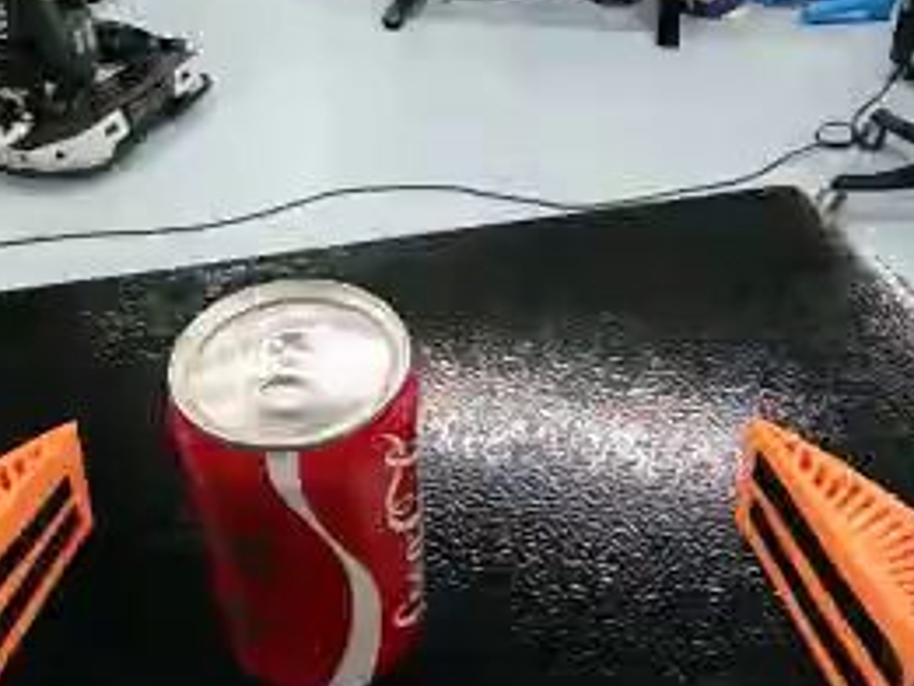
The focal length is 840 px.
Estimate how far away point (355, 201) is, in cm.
191.4
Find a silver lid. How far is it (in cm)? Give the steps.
Position in the image: (292, 369)
Edge pixels: (173, 364), (407, 364)
Apparent size = 407 − 173 = 234 px
Actual size ≈ 5.1 cm
Depth = focal length × actual size ÷ apparent size = 840 × 5.1 ÷ 234 = 18.3 cm
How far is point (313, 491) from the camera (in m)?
0.173
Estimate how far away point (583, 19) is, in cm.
279.3
